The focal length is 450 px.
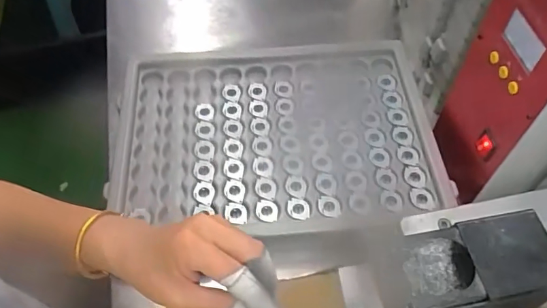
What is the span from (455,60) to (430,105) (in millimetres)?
117

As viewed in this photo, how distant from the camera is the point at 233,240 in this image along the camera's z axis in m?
0.308

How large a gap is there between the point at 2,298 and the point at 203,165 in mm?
297

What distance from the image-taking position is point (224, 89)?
61.6 cm

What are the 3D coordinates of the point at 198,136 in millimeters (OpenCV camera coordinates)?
(-96, -22, 574)

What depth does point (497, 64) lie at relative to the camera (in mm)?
438

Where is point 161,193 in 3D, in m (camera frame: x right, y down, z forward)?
(-0.131, 0.046, 0.532)

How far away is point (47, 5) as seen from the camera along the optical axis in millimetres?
1544

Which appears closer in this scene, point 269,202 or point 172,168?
point 269,202

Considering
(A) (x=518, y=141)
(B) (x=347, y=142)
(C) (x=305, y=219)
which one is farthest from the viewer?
(B) (x=347, y=142)

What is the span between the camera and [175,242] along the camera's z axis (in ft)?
0.971

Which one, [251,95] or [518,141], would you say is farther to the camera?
[251,95]

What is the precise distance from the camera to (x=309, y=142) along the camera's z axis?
1.876 feet

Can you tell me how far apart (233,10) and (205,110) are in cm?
33.6

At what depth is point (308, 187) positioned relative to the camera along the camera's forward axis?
1.735ft

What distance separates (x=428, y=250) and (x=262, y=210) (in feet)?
0.727

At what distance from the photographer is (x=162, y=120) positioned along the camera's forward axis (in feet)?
1.951

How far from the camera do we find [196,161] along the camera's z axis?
0.552 metres

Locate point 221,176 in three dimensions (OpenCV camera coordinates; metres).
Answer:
(-0.062, 0.027, 0.538)

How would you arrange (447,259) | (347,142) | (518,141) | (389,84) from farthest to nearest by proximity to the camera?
1. (389,84)
2. (347,142)
3. (518,141)
4. (447,259)

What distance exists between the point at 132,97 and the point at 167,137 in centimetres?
8.0

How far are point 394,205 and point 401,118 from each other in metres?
0.131

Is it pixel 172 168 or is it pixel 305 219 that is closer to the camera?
pixel 305 219
